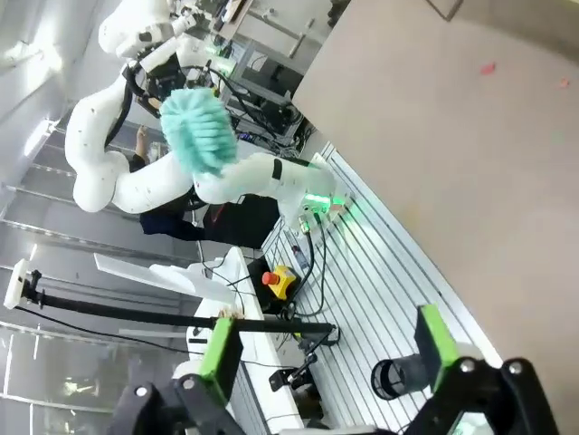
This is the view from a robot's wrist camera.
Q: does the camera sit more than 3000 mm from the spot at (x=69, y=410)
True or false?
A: false
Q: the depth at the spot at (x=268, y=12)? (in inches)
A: About 82.8 in from the camera.
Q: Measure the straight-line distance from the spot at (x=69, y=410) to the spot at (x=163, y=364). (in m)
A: It's about 0.799 m.
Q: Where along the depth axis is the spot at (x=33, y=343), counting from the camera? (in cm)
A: Approximately 171.1 cm.
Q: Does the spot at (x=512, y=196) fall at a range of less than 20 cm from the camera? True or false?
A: false
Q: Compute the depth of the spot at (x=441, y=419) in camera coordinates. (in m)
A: 0.076 m, roughly.
